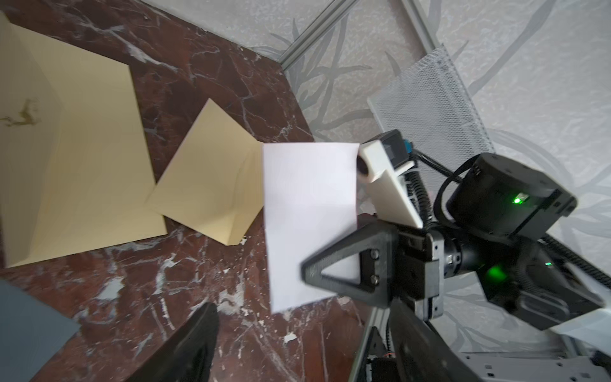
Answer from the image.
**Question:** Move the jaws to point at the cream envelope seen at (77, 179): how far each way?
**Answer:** 218 millimeters left, then 3 millimeters up

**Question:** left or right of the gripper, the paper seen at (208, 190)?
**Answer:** left

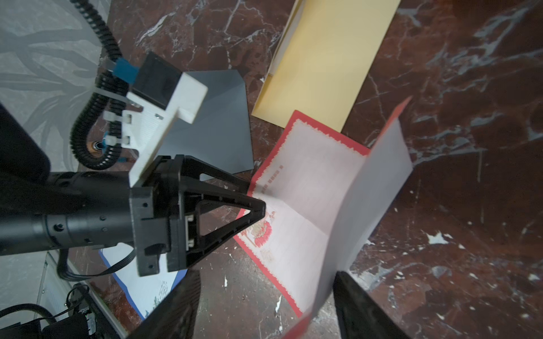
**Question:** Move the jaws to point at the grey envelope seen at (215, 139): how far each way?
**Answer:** 73 millimeters left, then 5 millimeters up

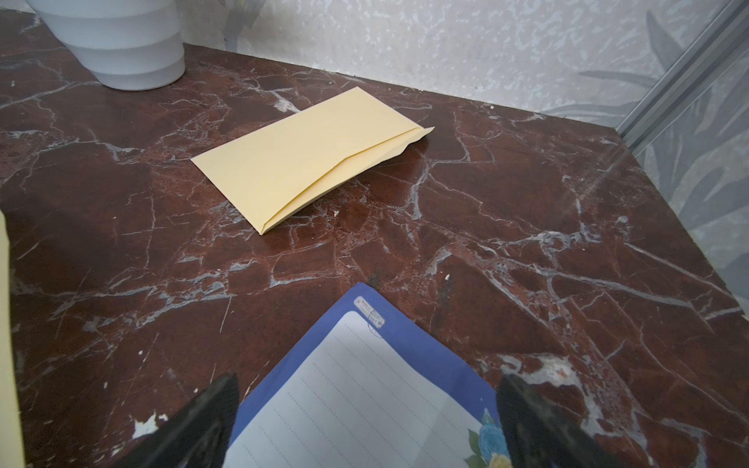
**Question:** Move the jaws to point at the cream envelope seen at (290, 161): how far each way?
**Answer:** 76 millimeters left, then 34 millimeters up

